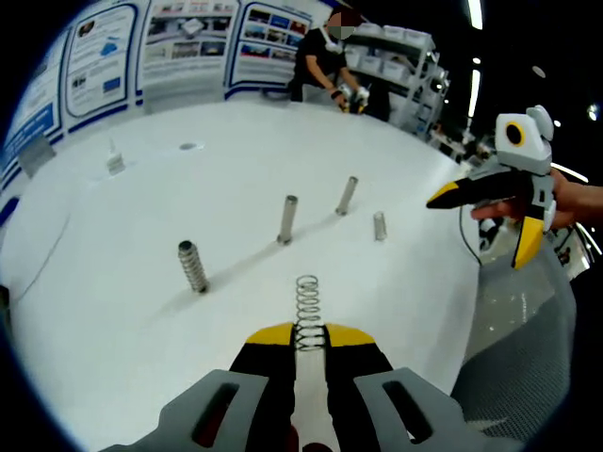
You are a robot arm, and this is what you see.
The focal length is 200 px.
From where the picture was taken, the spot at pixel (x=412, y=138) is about 118.8 cm away.
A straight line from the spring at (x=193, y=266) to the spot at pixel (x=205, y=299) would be 4.1 cm long.
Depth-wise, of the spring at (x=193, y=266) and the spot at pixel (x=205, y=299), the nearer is the spring at (x=193, y=266).
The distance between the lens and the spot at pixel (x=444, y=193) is 18.6 cm.
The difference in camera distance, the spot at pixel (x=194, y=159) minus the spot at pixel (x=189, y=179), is 4.9 cm.
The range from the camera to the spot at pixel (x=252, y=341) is 8.2 cm.
